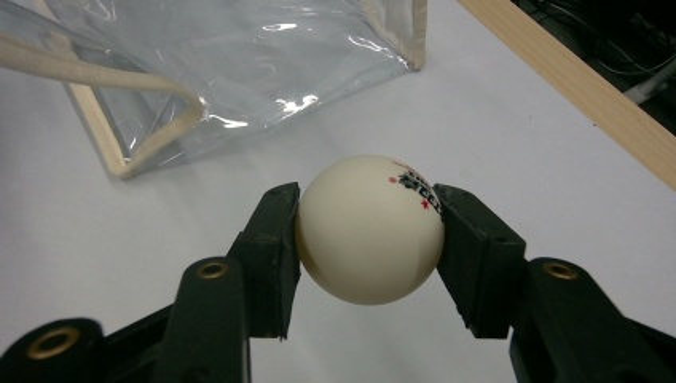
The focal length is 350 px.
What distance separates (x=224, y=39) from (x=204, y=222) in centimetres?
16.2

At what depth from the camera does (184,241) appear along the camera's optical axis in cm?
20.2

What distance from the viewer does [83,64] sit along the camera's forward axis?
0.13 meters

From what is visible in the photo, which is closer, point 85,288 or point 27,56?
point 27,56

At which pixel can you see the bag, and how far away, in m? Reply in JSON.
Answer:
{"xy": [241, 72], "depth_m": 0.268}

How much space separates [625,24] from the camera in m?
1.46

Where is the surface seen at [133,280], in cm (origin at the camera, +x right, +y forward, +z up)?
(-11.2, 18.8, -4.9)

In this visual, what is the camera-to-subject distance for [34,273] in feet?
0.60

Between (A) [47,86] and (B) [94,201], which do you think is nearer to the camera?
(B) [94,201]

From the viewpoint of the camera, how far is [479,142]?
266 millimetres

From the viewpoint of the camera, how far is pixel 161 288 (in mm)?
188

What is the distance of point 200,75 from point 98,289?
16.1 cm

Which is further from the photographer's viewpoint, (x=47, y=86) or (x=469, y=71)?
(x=469, y=71)

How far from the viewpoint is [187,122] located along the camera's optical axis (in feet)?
0.66

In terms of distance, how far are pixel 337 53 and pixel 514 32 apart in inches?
8.48

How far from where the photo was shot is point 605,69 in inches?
52.29

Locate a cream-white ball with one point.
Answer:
(367,229)

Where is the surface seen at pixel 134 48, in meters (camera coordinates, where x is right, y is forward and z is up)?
(-0.156, 0.265, 0.110)

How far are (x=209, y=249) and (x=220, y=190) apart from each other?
3.9cm
